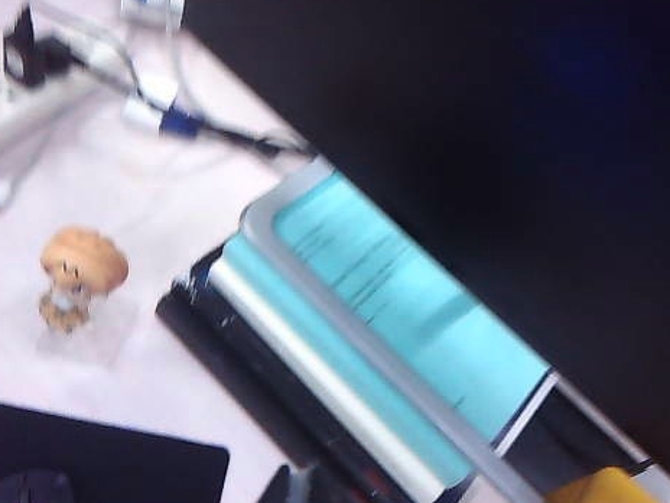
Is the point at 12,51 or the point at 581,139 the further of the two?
the point at 12,51

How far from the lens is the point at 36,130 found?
652mm

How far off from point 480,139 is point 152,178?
1.288 ft

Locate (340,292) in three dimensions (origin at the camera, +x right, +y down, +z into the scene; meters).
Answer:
(0.004, 0.033, 0.529)

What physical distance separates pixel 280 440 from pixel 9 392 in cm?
21.3

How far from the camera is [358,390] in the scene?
1.674 ft

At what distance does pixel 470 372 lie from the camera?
521 millimetres

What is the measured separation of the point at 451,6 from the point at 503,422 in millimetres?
318

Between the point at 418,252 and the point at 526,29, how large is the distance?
279 millimetres

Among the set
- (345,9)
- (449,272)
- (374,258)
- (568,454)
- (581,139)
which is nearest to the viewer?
(581,139)

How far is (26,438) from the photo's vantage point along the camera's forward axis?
0.51m

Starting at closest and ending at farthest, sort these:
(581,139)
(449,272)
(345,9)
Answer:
(581,139) → (345,9) → (449,272)

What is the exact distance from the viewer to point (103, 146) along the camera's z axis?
0.66 meters

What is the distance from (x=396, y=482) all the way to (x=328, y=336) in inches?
4.84

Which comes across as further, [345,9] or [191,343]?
[191,343]

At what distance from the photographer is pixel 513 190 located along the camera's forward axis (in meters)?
0.37

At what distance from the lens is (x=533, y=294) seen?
41.0 centimetres

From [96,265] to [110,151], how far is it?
0.23 metres

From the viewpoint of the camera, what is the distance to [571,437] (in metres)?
0.62

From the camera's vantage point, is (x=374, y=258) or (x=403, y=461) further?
(x=374, y=258)

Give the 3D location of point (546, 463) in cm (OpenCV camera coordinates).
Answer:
(19.3, 19.2, 60.4)

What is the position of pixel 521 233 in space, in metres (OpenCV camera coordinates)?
(0.112, -0.011, 0.389)

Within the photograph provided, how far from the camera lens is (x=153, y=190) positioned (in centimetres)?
65.3
